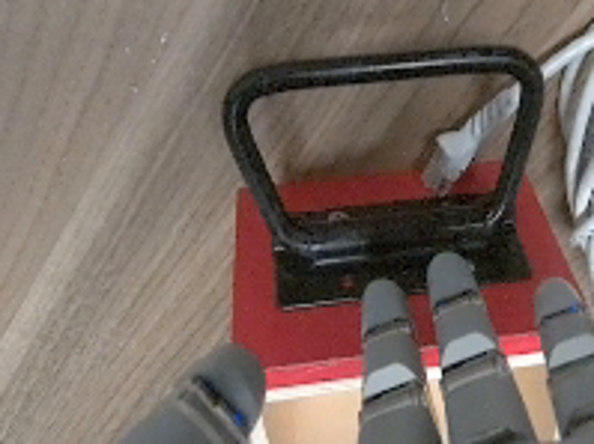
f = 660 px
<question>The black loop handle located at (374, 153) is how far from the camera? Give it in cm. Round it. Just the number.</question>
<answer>26</answer>
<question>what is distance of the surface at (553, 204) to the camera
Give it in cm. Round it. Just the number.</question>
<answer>27</answer>
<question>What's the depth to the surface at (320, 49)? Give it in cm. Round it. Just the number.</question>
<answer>24</answer>
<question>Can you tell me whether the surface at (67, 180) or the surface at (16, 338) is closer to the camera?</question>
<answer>surface at (67, 180)</answer>
